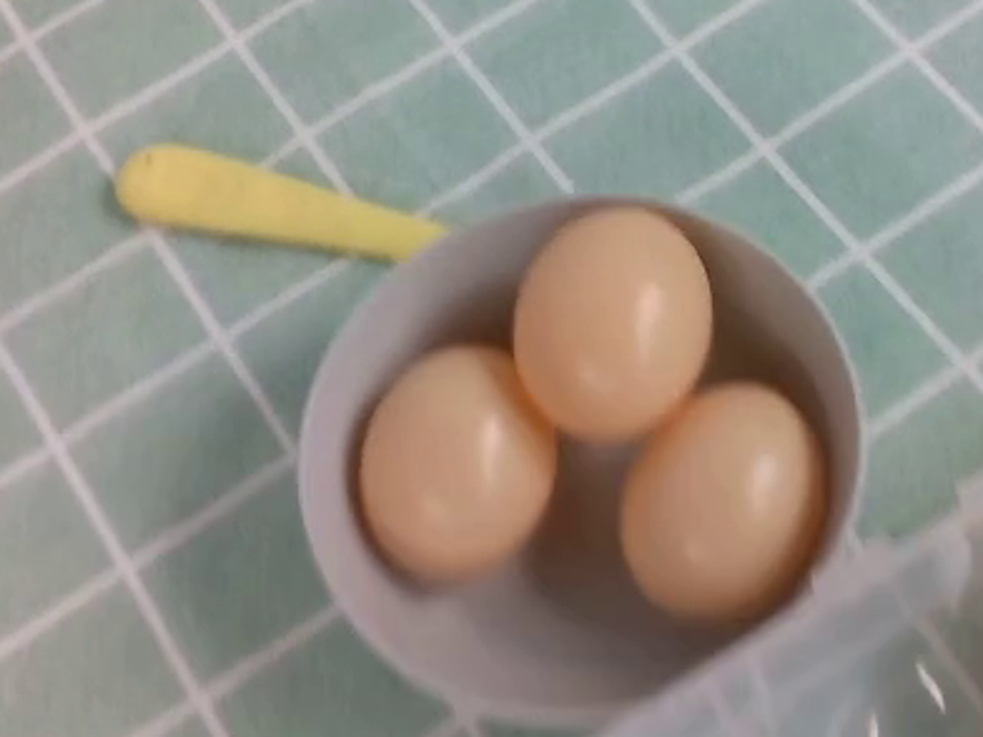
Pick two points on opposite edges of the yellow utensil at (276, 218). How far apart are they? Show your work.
Real span ≈ 2.1 cm
Opposite edges: (271, 245), (285, 173)
Span in pixels = √((285 - 271)² + (245 - 173)²) = 73 px
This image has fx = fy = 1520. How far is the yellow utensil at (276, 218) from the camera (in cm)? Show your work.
Depth = focal length · real span / span in pixels = 1520 · 2.1 / 73 = 43.7 cm
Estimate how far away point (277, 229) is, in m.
0.419
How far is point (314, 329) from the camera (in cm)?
40.9
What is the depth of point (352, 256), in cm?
41.7
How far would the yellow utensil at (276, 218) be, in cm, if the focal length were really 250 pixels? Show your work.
Depth = focal length · real span / span in pixels = 250 · 2.1 / 73 = 7.2 cm
